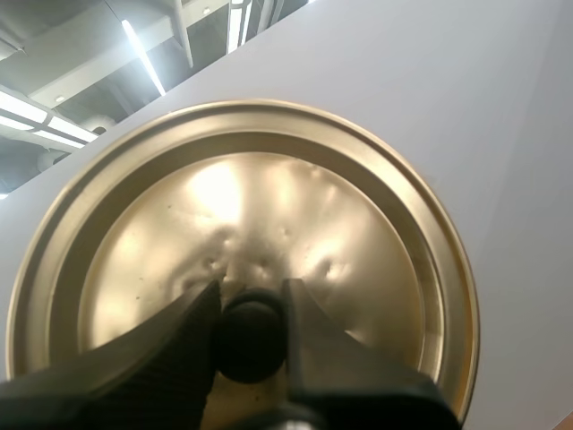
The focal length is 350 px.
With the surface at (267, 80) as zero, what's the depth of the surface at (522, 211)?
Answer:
Relative to the camera, the surface at (522, 211) is deeper than the surface at (267, 80) by 3.2 in.
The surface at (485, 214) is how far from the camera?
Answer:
The camera is separated from the surface at (485, 214) by 20.9 in.
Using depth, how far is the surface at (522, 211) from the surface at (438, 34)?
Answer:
The 3D distance between the surface at (522, 211) and the surface at (438, 34) comes to 11.9 in.
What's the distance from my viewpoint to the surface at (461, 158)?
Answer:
The picture puts the surface at (461, 158) at a depth of 20.4 in.
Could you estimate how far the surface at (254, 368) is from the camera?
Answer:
The surface at (254, 368) sits 4.3 in from the camera.
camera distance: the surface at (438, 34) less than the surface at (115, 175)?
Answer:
No
